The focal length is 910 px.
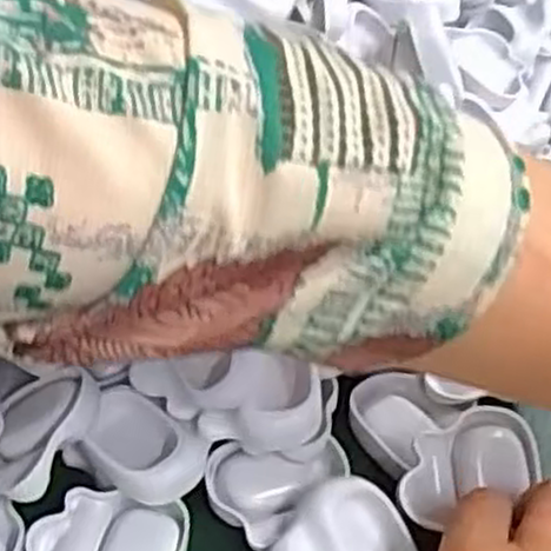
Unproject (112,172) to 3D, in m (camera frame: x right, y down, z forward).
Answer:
(-0.043, -0.027, 0.239)

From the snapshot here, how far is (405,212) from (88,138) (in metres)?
0.095

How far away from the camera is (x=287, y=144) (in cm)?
25.8

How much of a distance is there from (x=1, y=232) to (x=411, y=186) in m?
0.118

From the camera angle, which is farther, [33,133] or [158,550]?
[158,550]

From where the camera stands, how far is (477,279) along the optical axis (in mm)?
281

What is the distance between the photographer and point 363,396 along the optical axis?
0.441 m

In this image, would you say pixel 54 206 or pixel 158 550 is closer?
pixel 54 206

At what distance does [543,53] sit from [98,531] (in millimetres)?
431

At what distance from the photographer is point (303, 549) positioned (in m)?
0.360

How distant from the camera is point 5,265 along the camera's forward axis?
0.778 feet

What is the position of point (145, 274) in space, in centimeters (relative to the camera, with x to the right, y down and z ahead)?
(-3.6, 0.0, 25.2)

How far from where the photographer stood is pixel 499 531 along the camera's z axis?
34.1 cm

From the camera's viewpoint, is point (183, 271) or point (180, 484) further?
point (180, 484)

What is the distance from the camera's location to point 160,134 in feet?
0.799

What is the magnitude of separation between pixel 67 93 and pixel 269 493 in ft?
0.721

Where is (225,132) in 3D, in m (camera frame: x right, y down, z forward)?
(-0.014, -0.039, 0.252)

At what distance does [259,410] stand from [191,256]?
5.48 inches

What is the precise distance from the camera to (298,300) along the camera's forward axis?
0.903 ft

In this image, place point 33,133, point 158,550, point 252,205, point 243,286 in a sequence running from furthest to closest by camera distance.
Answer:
point 158,550 → point 243,286 → point 252,205 → point 33,133

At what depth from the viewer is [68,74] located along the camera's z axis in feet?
0.768

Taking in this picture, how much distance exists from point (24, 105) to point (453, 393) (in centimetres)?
27.0

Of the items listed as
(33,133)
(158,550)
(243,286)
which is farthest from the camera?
(158,550)
